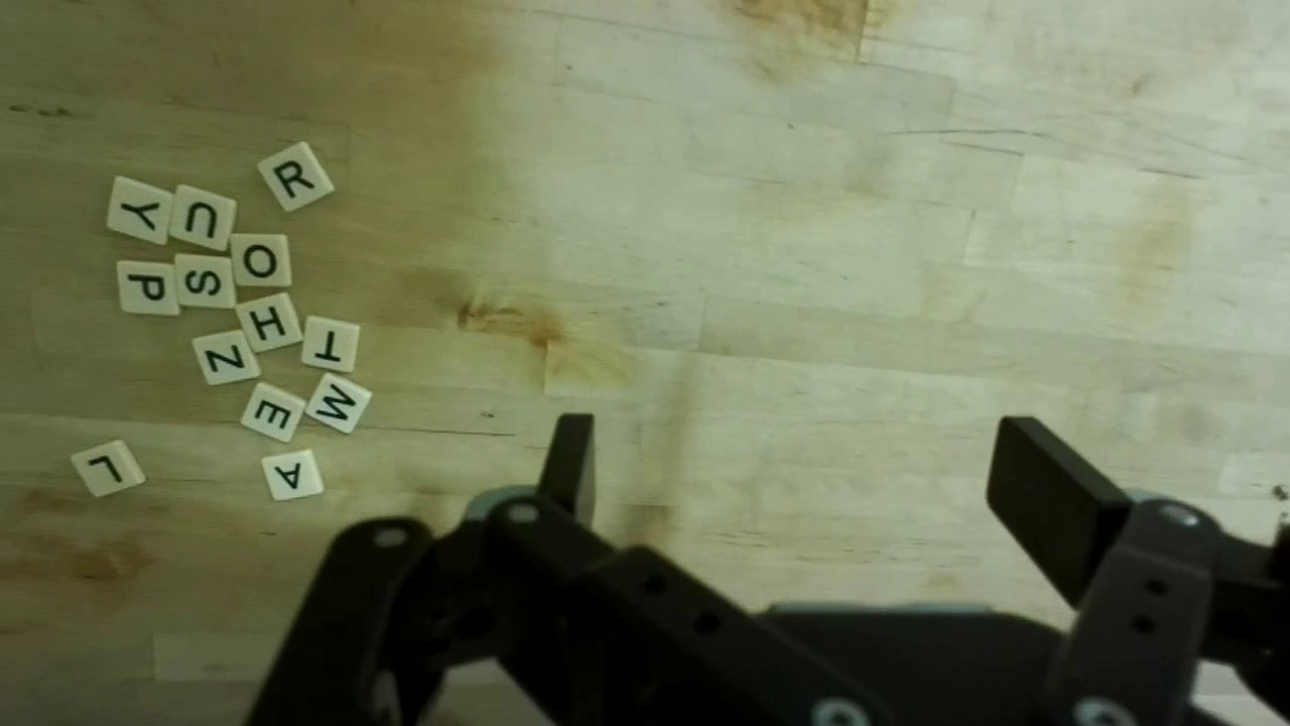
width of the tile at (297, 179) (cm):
2
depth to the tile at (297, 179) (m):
0.26
